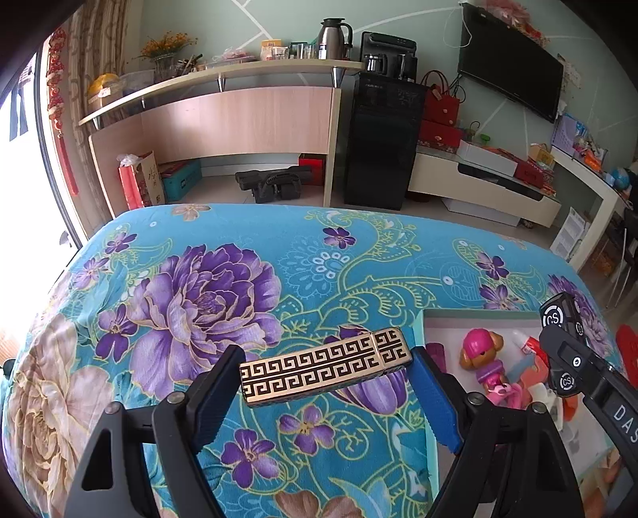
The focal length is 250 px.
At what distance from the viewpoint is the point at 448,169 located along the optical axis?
1093mm

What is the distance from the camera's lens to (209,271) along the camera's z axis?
279 mm

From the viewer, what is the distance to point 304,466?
146 mm

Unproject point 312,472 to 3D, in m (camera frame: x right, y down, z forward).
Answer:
(-0.009, 0.144, 0.143)

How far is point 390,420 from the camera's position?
177 mm

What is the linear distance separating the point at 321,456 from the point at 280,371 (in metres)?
0.109

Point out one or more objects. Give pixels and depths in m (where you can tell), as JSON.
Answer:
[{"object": "box", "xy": [419, 330], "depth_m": 0.216}, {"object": "floral bedspread", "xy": [200, 294], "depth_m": 0.254}, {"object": "car", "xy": [560, 319]}, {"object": "flat gold-and-black key-pattern bar", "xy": [325, 366], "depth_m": 0.102}]

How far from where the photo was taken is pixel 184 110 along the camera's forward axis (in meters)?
0.985

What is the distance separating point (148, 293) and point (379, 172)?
117.0 centimetres

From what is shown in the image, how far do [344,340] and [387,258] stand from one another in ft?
0.717

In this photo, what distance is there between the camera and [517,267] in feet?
1.055

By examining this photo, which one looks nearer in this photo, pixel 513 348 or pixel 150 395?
pixel 150 395

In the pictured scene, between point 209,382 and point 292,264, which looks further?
point 292,264

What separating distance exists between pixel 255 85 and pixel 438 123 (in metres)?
1.092

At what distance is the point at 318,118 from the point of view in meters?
1.087

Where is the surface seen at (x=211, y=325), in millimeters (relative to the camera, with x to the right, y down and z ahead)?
(-115, 45, 230)

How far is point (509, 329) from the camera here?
0.238 m

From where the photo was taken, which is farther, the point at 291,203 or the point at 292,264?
the point at 291,203
